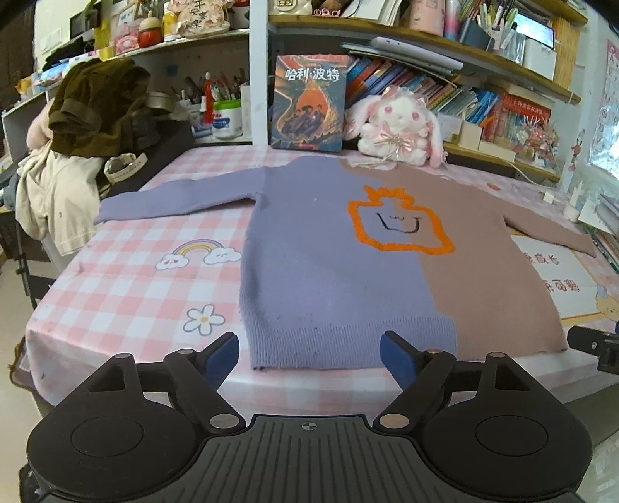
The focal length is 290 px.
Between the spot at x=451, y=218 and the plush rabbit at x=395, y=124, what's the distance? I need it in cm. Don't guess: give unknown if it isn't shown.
Approximately 27.6 centimeters
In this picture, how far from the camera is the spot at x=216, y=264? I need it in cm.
Approximately 31.5 centimeters
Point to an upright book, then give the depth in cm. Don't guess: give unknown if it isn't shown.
x=308, y=103, 56.7 centimeters
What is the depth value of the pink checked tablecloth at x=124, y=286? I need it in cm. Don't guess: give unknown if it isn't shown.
Approximately 27.7 centimeters
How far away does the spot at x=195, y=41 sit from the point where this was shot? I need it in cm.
Approximately 58.4 centimeters
